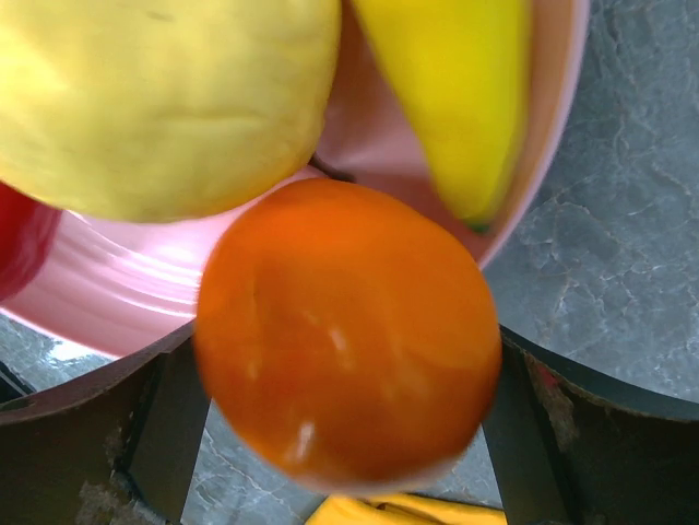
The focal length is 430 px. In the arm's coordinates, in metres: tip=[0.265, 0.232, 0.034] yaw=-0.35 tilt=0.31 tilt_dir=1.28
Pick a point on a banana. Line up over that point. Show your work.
Banana: pixel (452, 57)
Going straight down, the gripper lands at: (342, 323)
Error right in the image ~ 0.025 m
Error up in the image ~ 0.086 m
Image right, in the arm's axes = (cos(yaw), sin(yaw)) = (cos(-0.35), sin(-0.35)) = (0.939, -0.343)
Image up, in the arm's axes = (-sin(yaw), cos(yaw)) = (0.343, 0.939)
Move = error right * image right + error up * image up = 0.025 * (0.939, -0.343) + 0.086 * (0.343, 0.939) = (0.053, 0.072) m
Goal = tip + move = (0.265, 0.232) + (0.053, 0.072) = (0.318, 0.304) m
Length of the move = sqrt(0.053**2 + 0.072**2) = 0.089 m
Already lined up (within 0.02 m)? 0.089 >= 0.02, so no
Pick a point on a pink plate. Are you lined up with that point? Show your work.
Pink plate: pixel (115, 287)
Going straight down, the gripper lands at: (342, 323)
Error right in the image ~ -0.085 m
Error up in the image ~ 0.005 m
Image right, in the arm's axes = (cos(yaw), sin(yaw)) = (cos(-0.35), sin(-0.35)) = (0.939, -0.343)
Image up, in the arm's axes = (-sin(yaw), cos(yaw)) = (0.343, 0.939)
Move = error right * image right + error up * image up = -0.085 * (0.939, -0.343) + 0.005 * (0.343, 0.939) = (-0.078, 0.034) m
Goal = tip + move = (0.265, 0.232) + (-0.078, 0.034) = (0.187, 0.266) m
Length of the move = sqrt((-0.078)**2 + 0.034**2) = 0.085 m
Lined up (within 0.02 m)? 0.085 >= 0.02, so no
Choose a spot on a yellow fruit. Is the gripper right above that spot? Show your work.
Yellow fruit: pixel (149, 109)
Going straight down, the gripper lands at: (342, 323)
Error right in the image ~ -0.028 m
Error up in the image ~ 0.081 m
Image right, in the arm's axes = (cos(yaw), sin(yaw)) = (cos(-0.35), sin(-0.35)) = (0.939, -0.343)
Image up, in the arm's axes = (-sin(yaw), cos(yaw)) = (0.343, 0.939)
Move = error right * image right + error up * image up = -0.028 * (0.939, -0.343) + 0.081 * (0.343, 0.939) = (0.001, 0.086) m
Goal = tip + move = (0.265, 0.232) + (0.001, 0.086) = (0.266, 0.318) m
Length of the move = sqrt(0.001**2 + 0.086**2) = 0.086 m
Lined up (within 0.02 m)? 0.086 >= 0.02, so no
